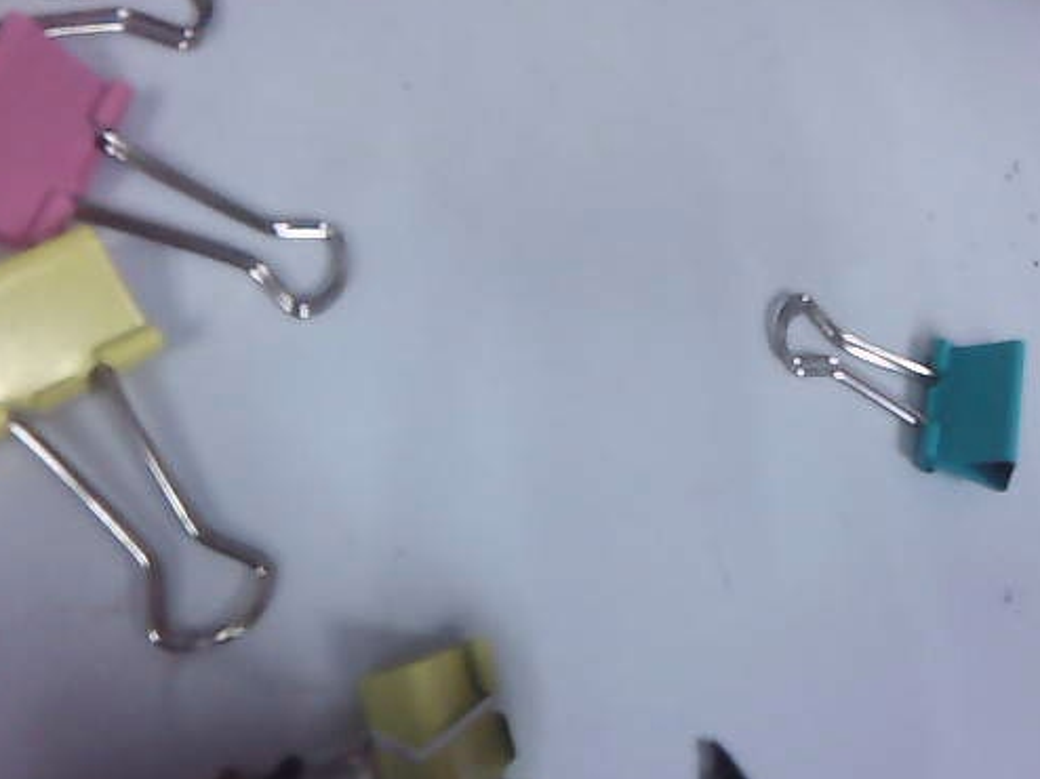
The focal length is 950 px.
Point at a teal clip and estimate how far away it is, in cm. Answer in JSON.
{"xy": [973, 398], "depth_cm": 16.9}
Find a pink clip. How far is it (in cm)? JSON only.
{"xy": [9, 156], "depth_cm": 10.7}
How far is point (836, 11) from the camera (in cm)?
19.7
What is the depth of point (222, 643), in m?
0.108
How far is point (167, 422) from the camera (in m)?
0.113
